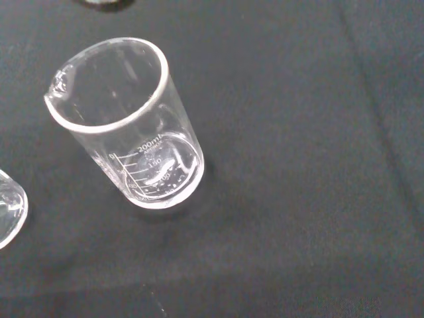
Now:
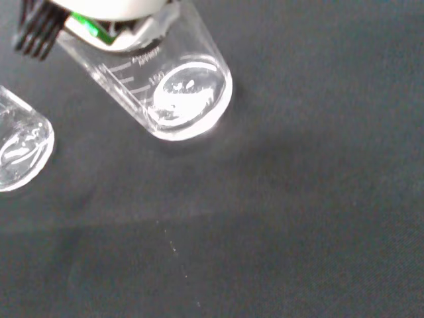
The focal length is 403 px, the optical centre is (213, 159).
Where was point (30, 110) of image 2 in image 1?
[7, 178]
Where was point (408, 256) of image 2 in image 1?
[354, 307]
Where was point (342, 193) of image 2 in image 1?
[302, 257]
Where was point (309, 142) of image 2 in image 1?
[272, 213]
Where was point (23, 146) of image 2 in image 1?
out of view
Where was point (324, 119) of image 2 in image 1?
[282, 194]
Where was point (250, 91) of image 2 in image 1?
[219, 167]
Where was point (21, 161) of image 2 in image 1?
out of view
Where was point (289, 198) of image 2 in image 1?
[260, 261]
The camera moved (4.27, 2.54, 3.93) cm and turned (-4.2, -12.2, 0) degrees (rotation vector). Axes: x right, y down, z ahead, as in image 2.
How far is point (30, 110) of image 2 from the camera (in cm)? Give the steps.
Same point in image 1: (7, 178)
Lens distortion: small
Corrected for the turn = (7, 178) rotated by (4.2, 12.2, 0) degrees = (106, 148)
Parallax in x = 106 - 30 = 76 px
Pixels from centre = 106 - 213 = -107 px
Depth = (focal length * move right - pixels from centre * move ahead) / parallax = (403 * 4.27 - (-107) * 3.93) / 76 = (1720.81 - (-420.51)) / 76 = 2141.32 / 76 = 28.2 cm
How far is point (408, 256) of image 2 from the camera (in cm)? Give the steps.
Same point in image 1: (354, 307)
Lens distortion: small
Corrected for the turn = (354, 307) rotated by (4.2, 12.2, 0) degrees = (455, 288)
Parallax in x = 455 - 408 = 47 px
Pixels from centre = 455 - 213 = 242 px
Depth = (focal length * move right - pixels from centre * move ahead) / parallax = (403 * 4.27 - 242 * 3.93) / 47 = (1720.81 - 951.06) / 47 = 769.75 / 47 = 16.4 cm
